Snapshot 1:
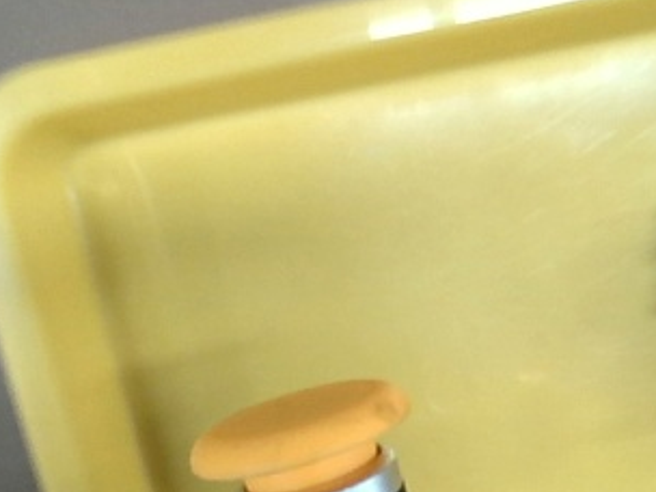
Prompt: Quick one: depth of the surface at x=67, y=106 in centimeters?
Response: 25.6 cm.

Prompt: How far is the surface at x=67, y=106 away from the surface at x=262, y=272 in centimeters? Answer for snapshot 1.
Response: 7.9 cm.

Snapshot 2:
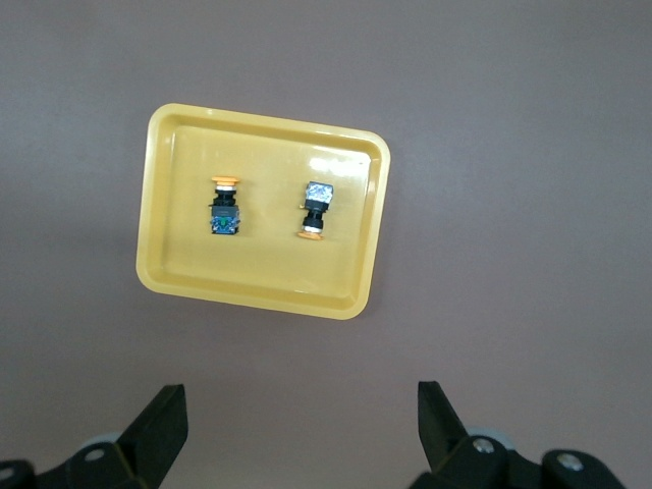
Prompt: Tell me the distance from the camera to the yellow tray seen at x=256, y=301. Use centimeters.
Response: 56.2 cm.

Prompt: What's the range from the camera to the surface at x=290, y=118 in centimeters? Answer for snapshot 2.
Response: 55.4 cm.

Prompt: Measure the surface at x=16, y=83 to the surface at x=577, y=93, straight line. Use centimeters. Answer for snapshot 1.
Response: 17.1 cm.

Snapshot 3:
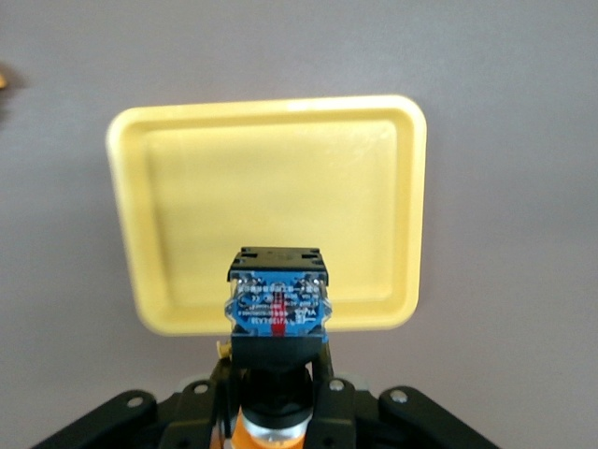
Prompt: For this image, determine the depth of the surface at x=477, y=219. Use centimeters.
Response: 42.0 cm.

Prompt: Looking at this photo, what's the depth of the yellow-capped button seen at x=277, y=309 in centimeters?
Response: 12.6 cm.

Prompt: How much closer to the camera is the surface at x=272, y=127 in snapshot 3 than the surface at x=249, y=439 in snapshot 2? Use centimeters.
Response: 21.3 cm.

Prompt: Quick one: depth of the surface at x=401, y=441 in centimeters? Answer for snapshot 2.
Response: 60.5 cm.

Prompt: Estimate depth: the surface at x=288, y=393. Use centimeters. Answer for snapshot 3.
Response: 12.8 cm.

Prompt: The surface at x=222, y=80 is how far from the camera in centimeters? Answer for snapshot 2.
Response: 54.9 cm.

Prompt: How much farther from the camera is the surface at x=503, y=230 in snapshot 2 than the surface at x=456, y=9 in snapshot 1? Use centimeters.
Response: 32.1 cm.

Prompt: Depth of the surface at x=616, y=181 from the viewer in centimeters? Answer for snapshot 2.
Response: 55.2 cm.

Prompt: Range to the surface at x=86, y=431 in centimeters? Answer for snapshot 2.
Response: 61.3 cm.

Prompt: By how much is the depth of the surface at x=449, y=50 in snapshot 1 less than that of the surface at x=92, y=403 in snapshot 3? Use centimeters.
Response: 24.4 cm.

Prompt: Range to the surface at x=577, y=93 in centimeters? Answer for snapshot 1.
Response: 26.7 cm.

